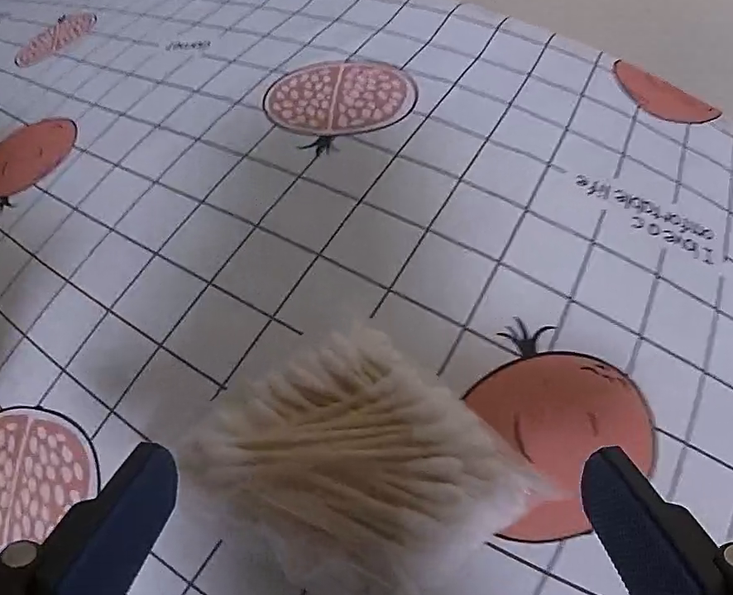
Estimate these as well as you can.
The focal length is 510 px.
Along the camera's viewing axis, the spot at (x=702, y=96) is 7.9 inches out.
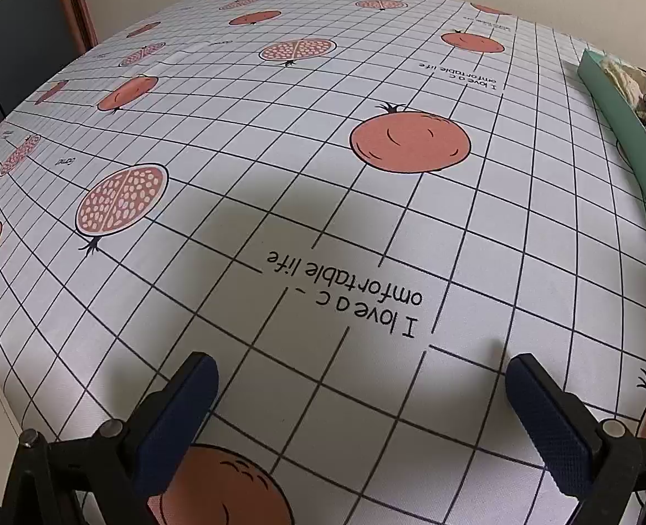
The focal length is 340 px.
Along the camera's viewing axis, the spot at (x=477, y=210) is 5.3 inches out.
